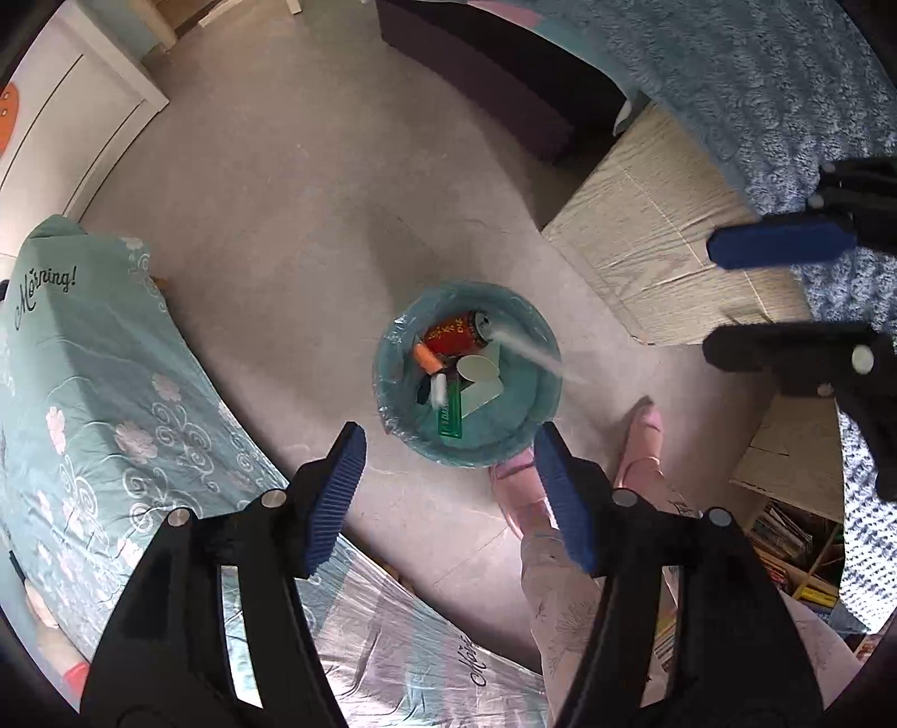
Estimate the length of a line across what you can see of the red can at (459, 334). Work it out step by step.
Real size ≈ 10.5 cm
Endpoints: (428, 347), (488, 324)
Size in the image = √((488 − 428)² + (347 − 324)²) = 64 px
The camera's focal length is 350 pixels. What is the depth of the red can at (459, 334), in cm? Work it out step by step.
Distance = focal length × real size / size in the image = 350 × 10.5 / 64 = 57.4 cm
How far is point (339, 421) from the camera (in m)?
0.692
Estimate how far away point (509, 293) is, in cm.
44.2
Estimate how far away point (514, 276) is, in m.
0.716
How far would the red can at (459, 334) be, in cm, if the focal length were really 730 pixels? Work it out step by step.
Distance = focal length × real size / size in the image = 730 × 10.5 / 64 = 119.8 cm
